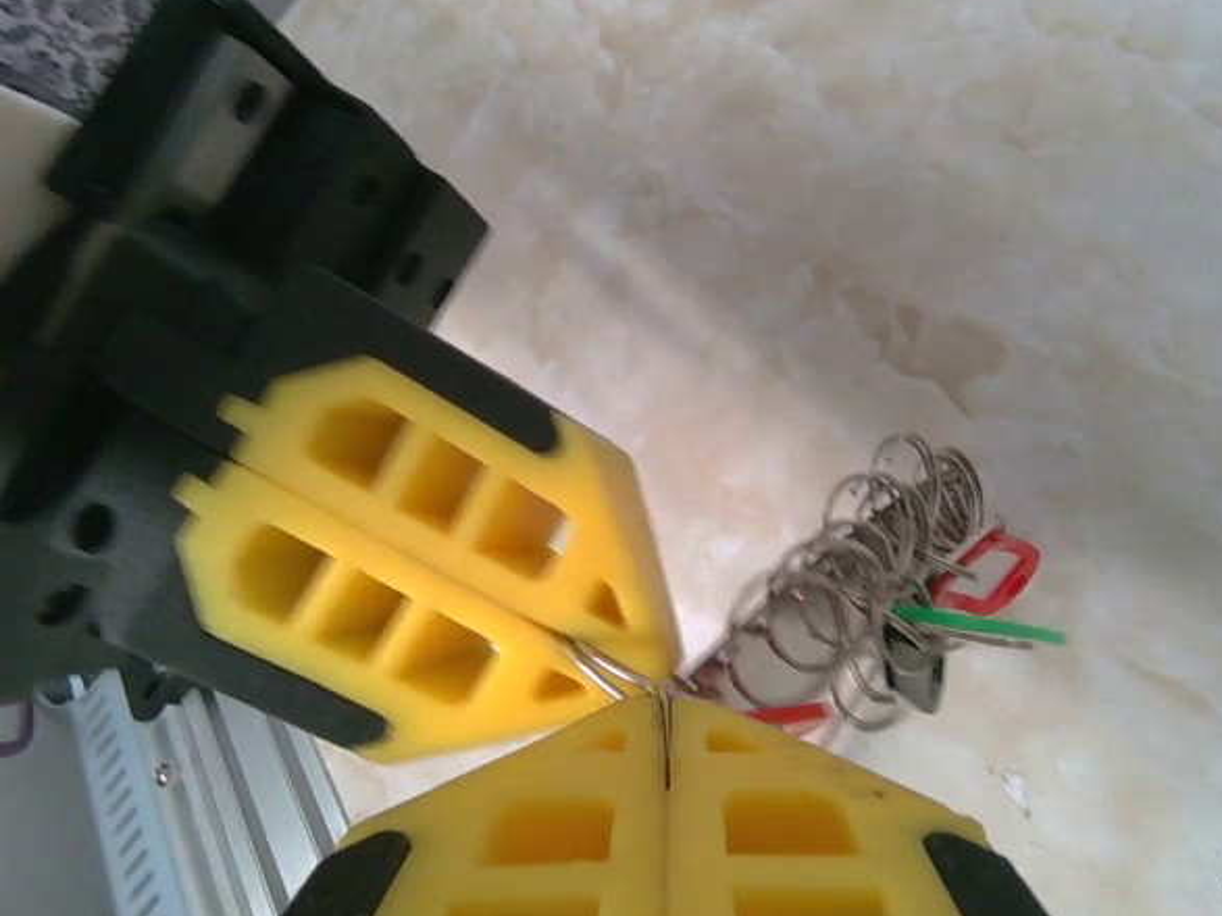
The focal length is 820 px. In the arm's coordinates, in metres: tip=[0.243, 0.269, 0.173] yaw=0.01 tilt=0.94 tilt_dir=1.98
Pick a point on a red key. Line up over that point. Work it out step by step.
Red key: at (998, 567)
Going straight down, the gripper lands at: (944, 754)
Gap right in the picture ≈ 0.022 m
Gap up in the picture ≈ 0.051 m
Picture right, in the arm's axes = (cos(yaw), sin(yaw)) = (cos(0.01), sin(0.01)) = (1.000, 0.010)
Picture up, in the arm's axes = (-sin(yaw), cos(yaw)) = (-0.010, 1.000)
Move = gap right · picture right + gap up · picture up = 0.022 · (1.000, 0.010) + 0.051 · (-0.010, 1.000) = (0.021, 0.051) m
Target = tip + move = (0.243, 0.269) + (0.021, 0.051) = (0.264, 0.320) m
Length of the move = √(0.021² + 0.051²) = 0.055 m
Lined up to begin with (within 0.02 m)? 0.055 ≥ 0.02, so no
